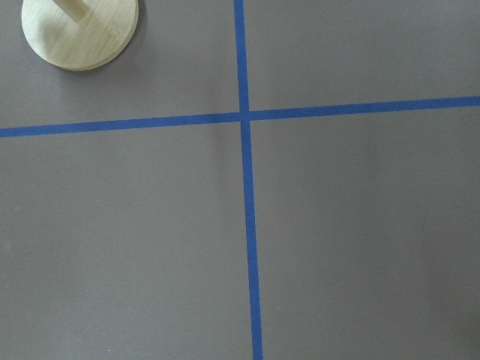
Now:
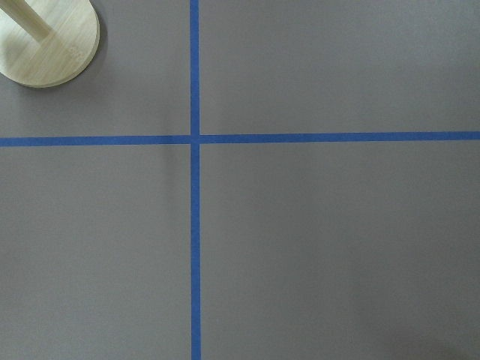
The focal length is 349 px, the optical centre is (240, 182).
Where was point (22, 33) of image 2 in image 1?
[59, 14]
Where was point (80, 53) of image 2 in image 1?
[120, 31]
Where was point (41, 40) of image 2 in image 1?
[79, 20]
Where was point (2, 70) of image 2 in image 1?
[42, 54]
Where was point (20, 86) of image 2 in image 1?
[61, 70]
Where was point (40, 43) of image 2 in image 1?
[78, 23]
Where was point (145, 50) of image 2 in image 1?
[187, 23]
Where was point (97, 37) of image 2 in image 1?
[136, 12]
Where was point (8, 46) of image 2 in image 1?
[46, 28]
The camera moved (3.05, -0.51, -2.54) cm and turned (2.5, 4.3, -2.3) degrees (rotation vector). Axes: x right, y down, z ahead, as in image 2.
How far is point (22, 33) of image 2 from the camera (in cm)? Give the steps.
Match in image 1: (59, 14)
Lens distortion: small
Corrected for the turn = (59, 14) rotated by (-2.5, -4.3, 2.3) degrees = (35, 18)
Disparity in y = 18 - 33 = -15 px
Pixels from centre = 18 - 182 = -164 px
Depth = (focal length * move down - pixels from centre * move ahead) / disparity = (349 * (-0.51) - (-164) * (-2.54)) / (-15) = (-177.99 - 416.56) / (-15) = -594.55 / (-15) = 39.6 cm
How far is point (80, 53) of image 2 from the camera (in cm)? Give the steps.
Match in image 1: (120, 31)
Lens distortion: small
Corrected for the turn = (120, 31) rotated by (-2.5, -4.3, 2.3) degrees = (98, 40)
Disparity in x = 98 - 80 = 18 px
Pixels from centre = 98 - 240 = -142 px
Depth = (focal length * move right - pixels from centre * move ahead) / disparity = (349 * 3.05 - (-142) * (-2.54)) / 18 = (1064.45 - 360.68) / 18 = 703.77 / 18 = 39.1 cm
